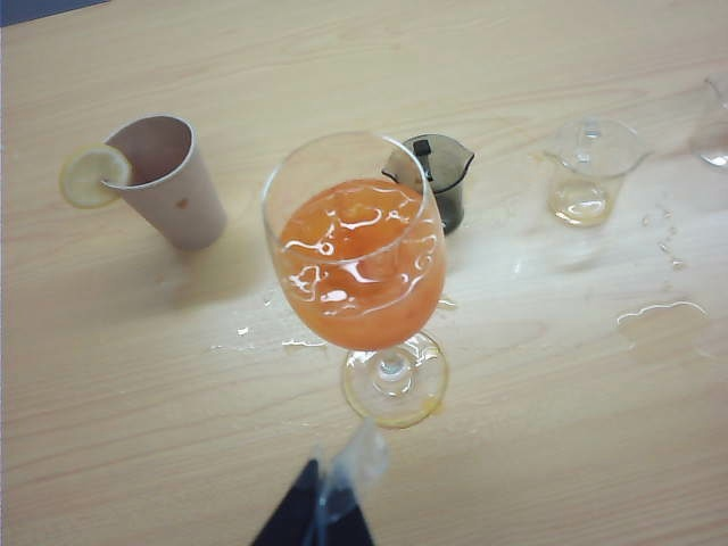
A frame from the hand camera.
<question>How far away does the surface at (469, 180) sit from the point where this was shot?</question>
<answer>approximately 0.449 meters</answer>
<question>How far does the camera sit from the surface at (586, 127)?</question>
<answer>approximately 0.423 meters</answer>
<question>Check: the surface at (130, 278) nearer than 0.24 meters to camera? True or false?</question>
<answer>false</answer>
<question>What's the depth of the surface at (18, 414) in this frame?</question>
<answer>approximately 0.390 meters</answer>
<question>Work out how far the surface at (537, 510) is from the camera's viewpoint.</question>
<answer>approximately 0.313 meters</answer>
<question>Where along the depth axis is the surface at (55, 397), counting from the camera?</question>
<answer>approximately 0.394 meters</answer>
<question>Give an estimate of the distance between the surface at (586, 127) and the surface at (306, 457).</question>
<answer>approximately 0.335 meters</answer>
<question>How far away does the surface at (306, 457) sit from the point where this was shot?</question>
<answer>approximately 0.347 meters</answer>
